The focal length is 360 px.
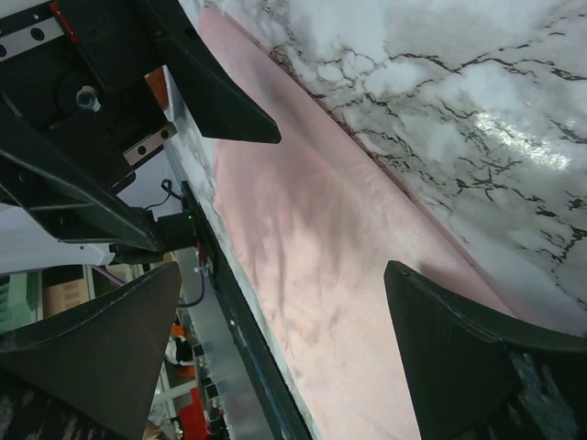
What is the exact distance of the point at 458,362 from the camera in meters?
0.08

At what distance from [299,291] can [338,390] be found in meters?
0.08

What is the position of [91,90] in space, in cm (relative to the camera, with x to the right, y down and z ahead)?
(-12.2, -7.8, 21.2)

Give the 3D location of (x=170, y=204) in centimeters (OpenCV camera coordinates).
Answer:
(-24.4, -3.3, 69.8)

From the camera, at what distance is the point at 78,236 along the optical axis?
19.2 cm

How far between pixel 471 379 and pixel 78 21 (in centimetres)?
23.6

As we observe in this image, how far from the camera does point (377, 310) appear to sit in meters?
0.20

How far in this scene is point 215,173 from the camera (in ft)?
1.50

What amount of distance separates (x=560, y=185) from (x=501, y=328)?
0.178 ft

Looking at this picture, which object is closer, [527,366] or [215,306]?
[527,366]

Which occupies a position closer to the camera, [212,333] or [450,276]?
[450,276]

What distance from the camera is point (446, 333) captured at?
0.09 meters

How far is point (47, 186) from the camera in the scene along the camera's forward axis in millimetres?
183

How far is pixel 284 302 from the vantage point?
0.33 m

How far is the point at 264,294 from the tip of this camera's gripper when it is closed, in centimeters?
24.4

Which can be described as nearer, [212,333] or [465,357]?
[465,357]

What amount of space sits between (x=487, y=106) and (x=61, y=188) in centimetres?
18.5

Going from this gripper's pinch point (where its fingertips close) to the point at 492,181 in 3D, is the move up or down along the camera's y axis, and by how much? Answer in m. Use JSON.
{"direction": "up", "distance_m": 0.034}

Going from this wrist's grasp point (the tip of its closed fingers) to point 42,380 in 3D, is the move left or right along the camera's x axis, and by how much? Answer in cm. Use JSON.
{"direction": "left", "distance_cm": 4.3}

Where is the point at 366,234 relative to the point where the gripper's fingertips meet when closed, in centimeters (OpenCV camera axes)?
(4.4, -1.3, 4.7)

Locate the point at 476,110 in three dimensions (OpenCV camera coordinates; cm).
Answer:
(6.2, -3.8, 12.3)

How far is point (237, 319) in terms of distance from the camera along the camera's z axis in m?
0.52

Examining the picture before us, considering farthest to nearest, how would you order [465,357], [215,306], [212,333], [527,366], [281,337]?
[212,333], [215,306], [281,337], [465,357], [527,366]

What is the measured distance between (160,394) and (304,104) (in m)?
2.15

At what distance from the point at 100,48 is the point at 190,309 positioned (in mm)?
937

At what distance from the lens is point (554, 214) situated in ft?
0.35

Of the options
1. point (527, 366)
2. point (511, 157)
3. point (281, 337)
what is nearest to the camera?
point (527, 366)
